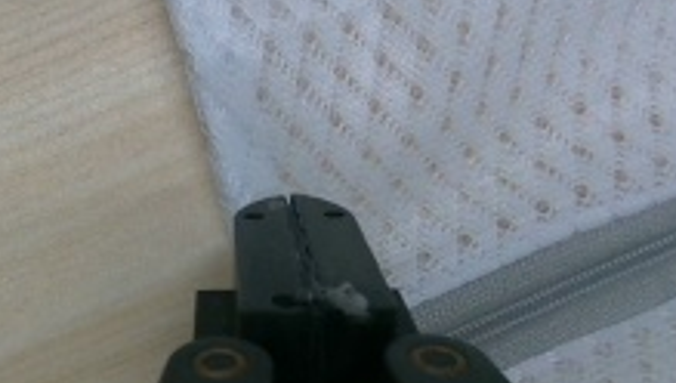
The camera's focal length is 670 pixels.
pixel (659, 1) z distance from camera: 136 mm
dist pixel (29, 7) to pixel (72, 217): 37 mm
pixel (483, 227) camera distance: 122 mm
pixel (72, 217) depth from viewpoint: 107 mm
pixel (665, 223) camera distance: 131 mm
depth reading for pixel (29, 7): 108 mm
